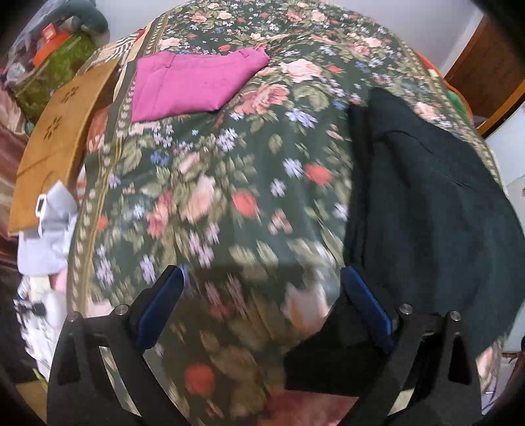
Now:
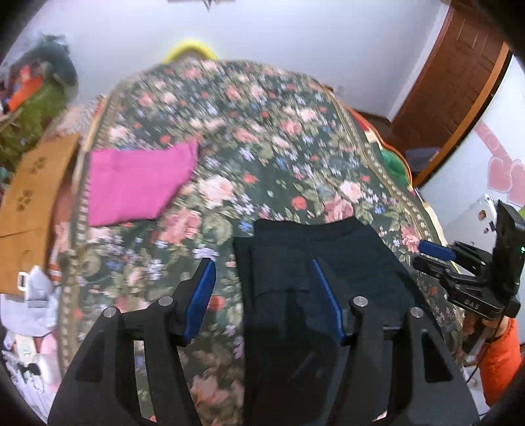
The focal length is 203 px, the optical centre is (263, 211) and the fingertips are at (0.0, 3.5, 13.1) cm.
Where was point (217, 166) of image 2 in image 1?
[297, 54]
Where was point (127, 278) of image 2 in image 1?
[178, 167]
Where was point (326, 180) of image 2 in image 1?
[405, 92]
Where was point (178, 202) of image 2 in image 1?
[254, 81]
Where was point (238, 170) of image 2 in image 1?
[320, 60]
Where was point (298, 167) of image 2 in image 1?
[378, 74]
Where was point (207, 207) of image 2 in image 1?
[294, 82]
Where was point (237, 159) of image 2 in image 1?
[317, 51]
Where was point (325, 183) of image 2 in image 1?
[405, 94]
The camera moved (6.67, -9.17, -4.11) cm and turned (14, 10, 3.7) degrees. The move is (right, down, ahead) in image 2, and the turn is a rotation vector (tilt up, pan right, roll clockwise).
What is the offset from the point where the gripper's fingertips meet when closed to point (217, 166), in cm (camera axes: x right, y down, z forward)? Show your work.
Same point in image 1: (297, 54)
Lens distortion: too large to triangulate
Depth by eye ≈ 31.1 cm
Right of the camera ≈ -7.2 cm
Down from the camera ≈ -7.1 cm
Offset = (right, down, depth) − fingertips = (-7.2, -7.1, 31.1) − (0.0, 3.5, 13.1) = (-7.2, -10.6, 18.0) cm
Would closing now pinch that exact spot? no
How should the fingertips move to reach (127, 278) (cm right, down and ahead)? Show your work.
Same point in image 1: (178, 167)
Lens distortion: too large to triangulate
Depth by eye ≈ 24.4 cm
Right of the camera ≈ -20.6 cm
Down from the camera ≈ 10.1 cm
Offset = (right, down, depth) − fingertips = (-20.6, 10.1, 24.4) − (0.0, 3.5, 13.1) = (-20.6, 6.6, 11.3) cm
Would closing now pinch that exact spot? no
